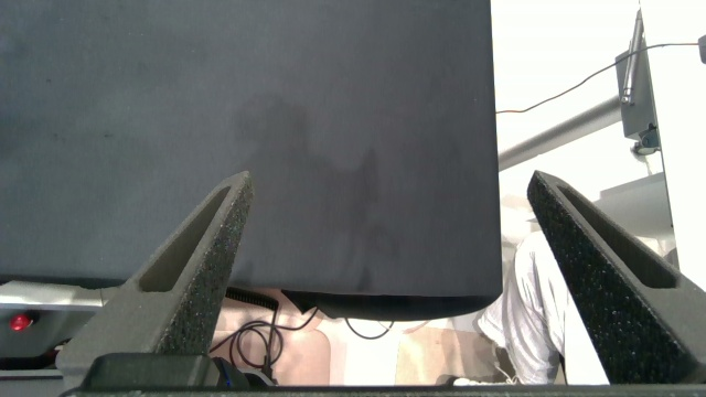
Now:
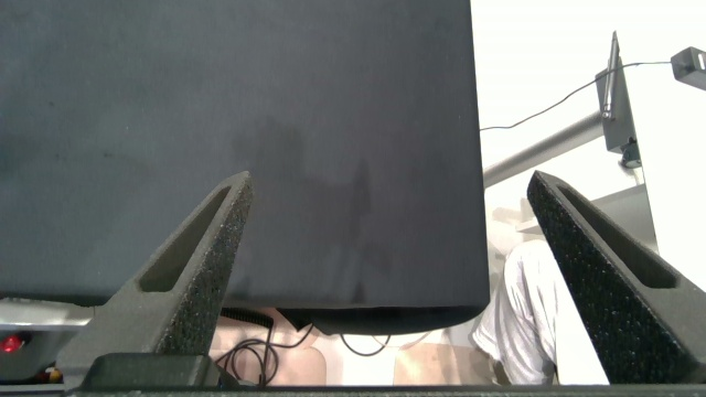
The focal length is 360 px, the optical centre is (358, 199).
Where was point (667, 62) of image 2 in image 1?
[695, 43]
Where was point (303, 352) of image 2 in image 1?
[308, 334]
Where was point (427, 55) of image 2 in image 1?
[442, 33]
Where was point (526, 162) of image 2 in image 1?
[541, 146]
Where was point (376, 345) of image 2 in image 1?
[380, 329]
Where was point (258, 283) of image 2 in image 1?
[265, 271]
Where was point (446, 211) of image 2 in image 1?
[459, 198]
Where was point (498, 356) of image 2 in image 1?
[503, 344]
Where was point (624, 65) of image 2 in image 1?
[649, 47]
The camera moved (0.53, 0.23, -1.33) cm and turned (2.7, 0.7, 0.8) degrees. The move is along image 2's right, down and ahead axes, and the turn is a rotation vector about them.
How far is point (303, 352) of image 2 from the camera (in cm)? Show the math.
Same point in image 1: (308, 334)
Lens distortion: small
Without the rotation = (308, 334) rotated by (-2.7, -0.7, -0.8) degrees = (305, 355)
Shift in y = 355 − 352 = 3 px, too small to triangulate
Depth by eye ≈ 101.3 cm
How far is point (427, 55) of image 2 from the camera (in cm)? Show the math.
Same point in image 1: (442, 33)
Lens distortion: small
Without the rotation = (442, 33) rotated by (-2.7, -0.7, -0.8) degrees = (434, 52)
Shift in x = 434 − 427 = 7 px, too small to triangulate
Depth by eye ≈ 41.8 cm
